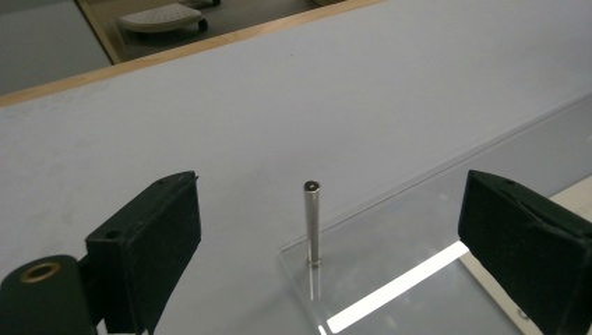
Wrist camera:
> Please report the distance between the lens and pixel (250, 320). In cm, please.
~14.8 cm.
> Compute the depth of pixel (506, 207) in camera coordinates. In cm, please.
~7.7 cm.
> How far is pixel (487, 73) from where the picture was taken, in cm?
~26.7 cm.
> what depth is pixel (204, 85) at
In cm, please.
~28.0 cm.
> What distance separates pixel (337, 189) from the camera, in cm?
~19.6 cm.
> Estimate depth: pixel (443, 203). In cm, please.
~18.4 cm.
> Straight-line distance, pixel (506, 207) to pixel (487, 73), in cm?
~24.2 cm.
